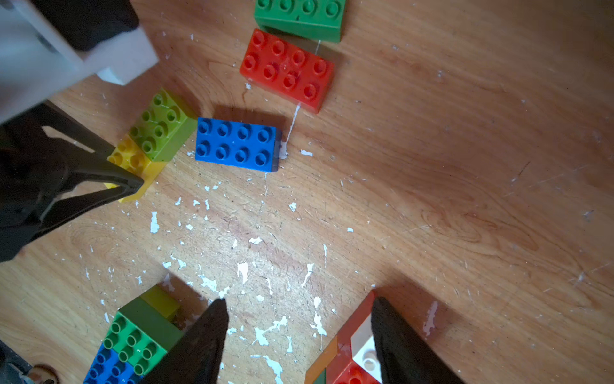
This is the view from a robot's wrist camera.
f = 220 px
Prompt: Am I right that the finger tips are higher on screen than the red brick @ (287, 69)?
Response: No.

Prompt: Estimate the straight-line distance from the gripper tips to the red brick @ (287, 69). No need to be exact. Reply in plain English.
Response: Measured at the fingertips, my distance to the red brick @ (287, 69) is 15 cm.

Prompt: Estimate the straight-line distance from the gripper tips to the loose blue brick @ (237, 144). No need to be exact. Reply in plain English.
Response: Measured at the fingertips, my distance to the loose blue brick @ (237, 144) is 12 cm.

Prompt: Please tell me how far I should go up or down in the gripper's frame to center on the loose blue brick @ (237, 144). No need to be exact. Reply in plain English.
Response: In the gripper frame, the vertical correction needed to align with the loose blue brick @ (237, 144) is 4 cm up.

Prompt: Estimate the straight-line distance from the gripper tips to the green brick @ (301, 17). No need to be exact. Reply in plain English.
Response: Measured at the fingertips, my distance to the green brick @ (301, 17) is 17 cm.

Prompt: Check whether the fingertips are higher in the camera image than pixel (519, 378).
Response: Yes.

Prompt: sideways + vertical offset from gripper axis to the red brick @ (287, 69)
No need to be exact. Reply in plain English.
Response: Aligning the claw with the red brick @ (287, 69) in the gripper's own frame takes 1 cm left and 9 cm up.

